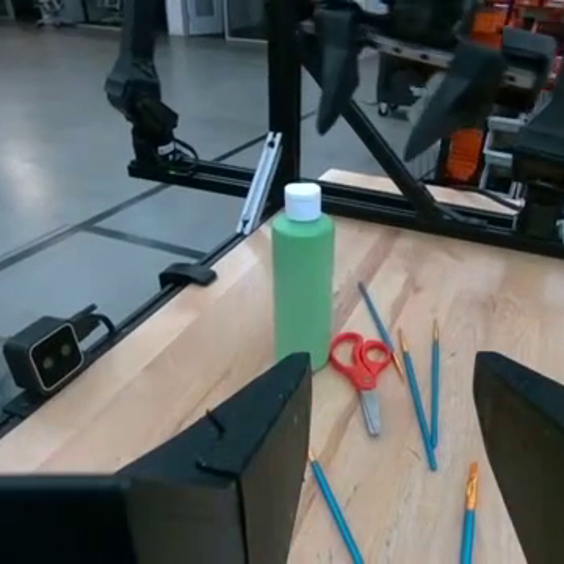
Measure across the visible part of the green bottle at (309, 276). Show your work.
Physical size ≈ 4.5 cm
Endpoints: (275, 275), (331, 277)
Apparent size = √((331 − 275)² + (277 − 275)²) = 56 px
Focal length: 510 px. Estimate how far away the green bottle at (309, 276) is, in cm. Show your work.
Depth = focal length × physical size / apparent size = 510 × 4.5 / 56 = 41.0 cm
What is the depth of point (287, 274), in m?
0.399
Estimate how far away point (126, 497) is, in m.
0.034
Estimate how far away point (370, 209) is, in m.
0.727
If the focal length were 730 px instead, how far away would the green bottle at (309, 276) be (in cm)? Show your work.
Depth = focal length × physical size / apparent size = 730 × 4.5 / 56 = 58.7 cm
